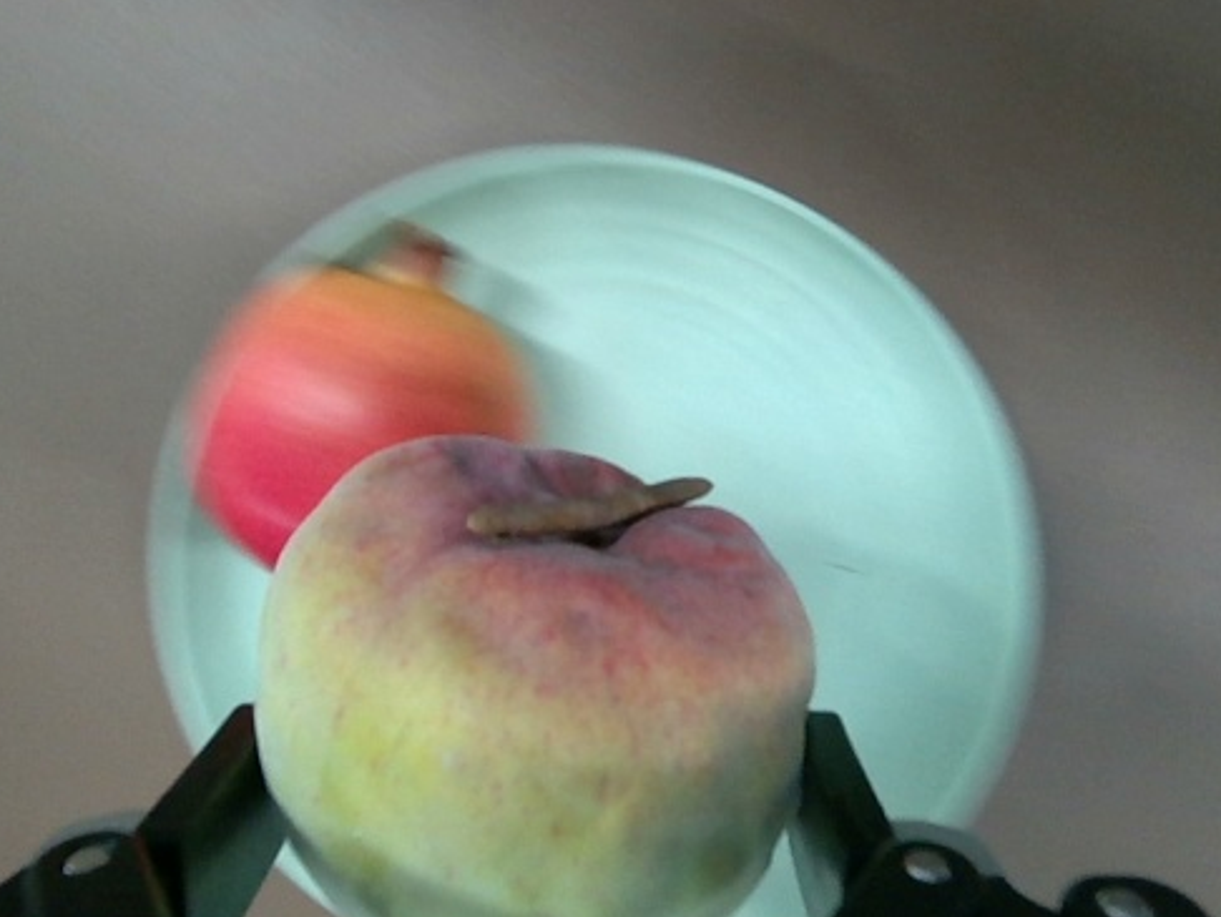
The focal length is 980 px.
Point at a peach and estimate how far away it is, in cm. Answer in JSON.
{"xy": [538, 667], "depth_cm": 11.3}
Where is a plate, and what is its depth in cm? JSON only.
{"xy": [717, 335], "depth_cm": 26.6}
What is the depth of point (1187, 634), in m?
0.27
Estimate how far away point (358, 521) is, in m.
0.13
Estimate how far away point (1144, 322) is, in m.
0.26
